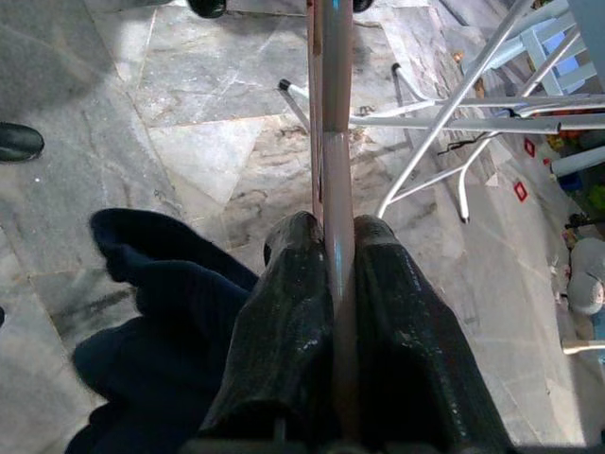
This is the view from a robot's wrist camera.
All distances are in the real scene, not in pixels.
line length the spot at 347,256 to the spot at 367,72	1358 mm
measured depth of the spot at 367,72	1313 mm
distance between the spot at 332,197 and the spot at 406,260	21 mm
the spot at 347,256 range from camera	75 mm
lens-to-spot at 126,150 distance	858 mm
the spot at 332,197 depth	81 mm
